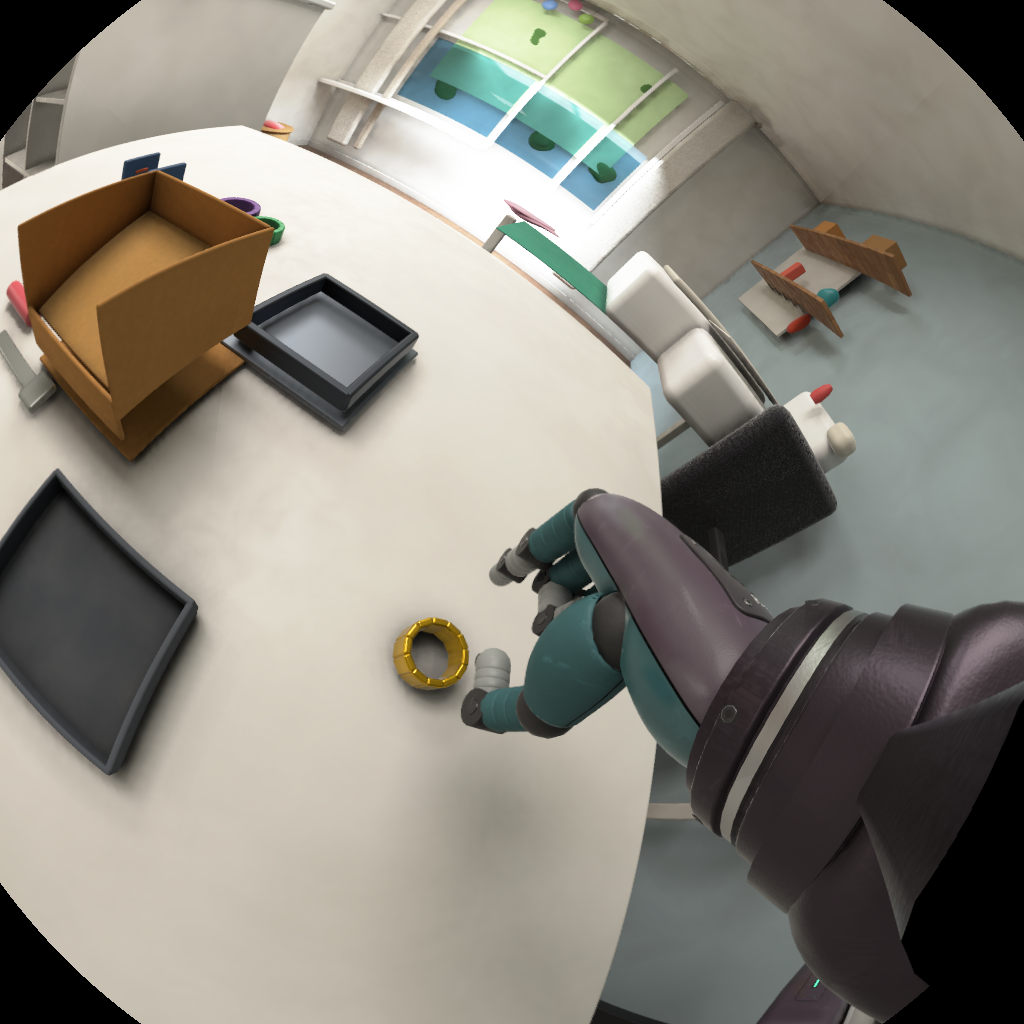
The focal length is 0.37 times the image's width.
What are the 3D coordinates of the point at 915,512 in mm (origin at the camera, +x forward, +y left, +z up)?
(713, -1268, -2)

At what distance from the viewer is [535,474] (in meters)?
0.441

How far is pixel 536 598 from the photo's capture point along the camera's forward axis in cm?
35.4

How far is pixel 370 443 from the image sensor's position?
12.67 inches

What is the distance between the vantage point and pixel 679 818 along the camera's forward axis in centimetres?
70.0

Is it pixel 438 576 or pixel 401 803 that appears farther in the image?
pixel 438 576

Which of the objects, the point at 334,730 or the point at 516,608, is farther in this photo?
the point at 516,608

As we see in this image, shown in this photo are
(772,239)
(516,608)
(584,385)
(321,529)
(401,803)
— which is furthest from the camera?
(772,239)

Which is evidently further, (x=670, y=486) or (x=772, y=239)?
(x=772, y=239)

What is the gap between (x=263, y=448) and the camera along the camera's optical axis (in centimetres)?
25.5

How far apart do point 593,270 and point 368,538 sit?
11.451 ft

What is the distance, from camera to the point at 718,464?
0.894 m

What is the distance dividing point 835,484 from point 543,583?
1490 millimetres

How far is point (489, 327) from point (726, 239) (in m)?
3.485

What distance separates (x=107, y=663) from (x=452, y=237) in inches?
35.06

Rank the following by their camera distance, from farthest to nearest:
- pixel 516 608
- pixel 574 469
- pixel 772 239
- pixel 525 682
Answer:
1. pixel 772 239
2. pixel 574 469
3. pixel 516 608
4. pixel 525 682

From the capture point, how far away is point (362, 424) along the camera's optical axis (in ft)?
1.068

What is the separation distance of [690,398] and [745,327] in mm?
1963

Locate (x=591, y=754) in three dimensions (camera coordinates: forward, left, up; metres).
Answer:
(0.302, -0.074, -0.227)

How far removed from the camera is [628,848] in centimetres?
26.4

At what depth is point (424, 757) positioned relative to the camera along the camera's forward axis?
22.3 cm

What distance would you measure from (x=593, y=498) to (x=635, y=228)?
11.509 ft

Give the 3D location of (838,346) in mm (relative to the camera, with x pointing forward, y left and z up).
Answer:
(1274, -1625, 824)
